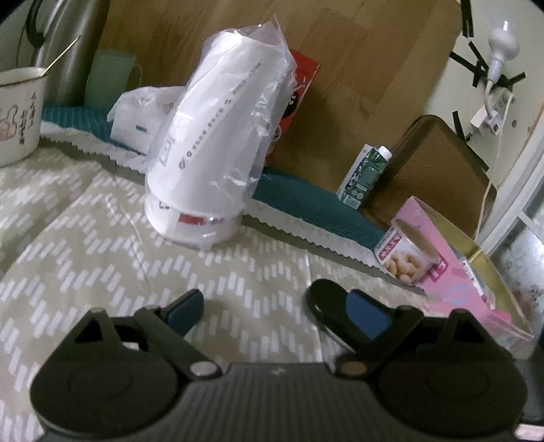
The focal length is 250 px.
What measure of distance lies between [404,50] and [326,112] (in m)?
0.211

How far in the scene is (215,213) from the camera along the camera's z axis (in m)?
0.173

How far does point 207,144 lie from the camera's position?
14.8cm

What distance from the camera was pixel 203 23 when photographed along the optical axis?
31.3 centimetres

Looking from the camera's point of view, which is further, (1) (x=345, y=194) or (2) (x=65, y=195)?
(1) (x=345, y=194)

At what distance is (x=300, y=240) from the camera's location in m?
0.265

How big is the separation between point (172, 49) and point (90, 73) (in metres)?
0.154

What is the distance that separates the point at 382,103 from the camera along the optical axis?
1.338 ft

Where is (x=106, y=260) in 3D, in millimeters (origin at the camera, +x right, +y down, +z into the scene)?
(-112, 18, 136)

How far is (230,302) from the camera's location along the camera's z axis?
16.4 centimetres

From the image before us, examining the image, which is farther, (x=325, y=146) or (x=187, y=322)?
(x=325, y=146)

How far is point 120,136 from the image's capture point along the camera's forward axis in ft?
0.793

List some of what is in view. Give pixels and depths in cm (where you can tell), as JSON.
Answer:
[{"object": "clear plastic bag", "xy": [211, 136]}, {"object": "eggplant", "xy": [326, 306], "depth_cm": 18.0}]

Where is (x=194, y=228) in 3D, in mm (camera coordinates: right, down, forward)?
(-60, -3, 174)

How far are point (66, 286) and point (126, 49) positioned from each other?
1.506 feet

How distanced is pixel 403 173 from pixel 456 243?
225 mm

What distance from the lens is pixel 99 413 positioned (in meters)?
0.034

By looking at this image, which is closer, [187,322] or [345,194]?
[187,322]
